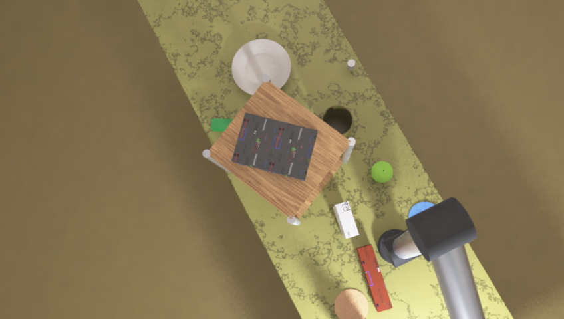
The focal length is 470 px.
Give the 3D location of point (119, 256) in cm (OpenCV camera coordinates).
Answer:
(-72.6, 43.5, 210.3)

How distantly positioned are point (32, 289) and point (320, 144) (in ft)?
5.493

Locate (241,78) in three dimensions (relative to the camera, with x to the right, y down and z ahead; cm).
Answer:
(-12.9, -25.5, 148.5)

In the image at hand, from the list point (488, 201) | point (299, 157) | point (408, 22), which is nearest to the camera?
point (299, 157)

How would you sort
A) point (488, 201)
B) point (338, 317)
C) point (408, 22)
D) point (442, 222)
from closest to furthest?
point (442, 222) < point (338, 317) < point (488, 201) < point (408, 22)

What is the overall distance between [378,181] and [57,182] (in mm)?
1539

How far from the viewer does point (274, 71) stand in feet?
4.883

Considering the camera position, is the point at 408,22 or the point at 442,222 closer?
the point at 442,222

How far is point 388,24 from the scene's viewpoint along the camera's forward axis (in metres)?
2.167

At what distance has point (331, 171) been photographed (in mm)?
1426

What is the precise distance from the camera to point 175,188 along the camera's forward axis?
6.986 ft

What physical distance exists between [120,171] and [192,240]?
1.532 feet

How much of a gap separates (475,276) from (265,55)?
0.916 metres

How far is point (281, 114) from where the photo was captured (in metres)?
1.150

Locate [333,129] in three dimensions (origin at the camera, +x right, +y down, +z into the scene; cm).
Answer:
(12.4, -7.1, 113.4)

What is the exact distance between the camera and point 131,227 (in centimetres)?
211.8

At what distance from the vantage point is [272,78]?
4.874 ft

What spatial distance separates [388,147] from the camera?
4.689ft

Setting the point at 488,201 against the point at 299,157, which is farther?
the point at 488,201

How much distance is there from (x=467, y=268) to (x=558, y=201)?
149.2cm

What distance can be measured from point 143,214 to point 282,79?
3.392ft

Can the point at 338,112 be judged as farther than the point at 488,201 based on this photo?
No

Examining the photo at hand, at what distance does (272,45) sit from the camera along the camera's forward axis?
4.888 feet
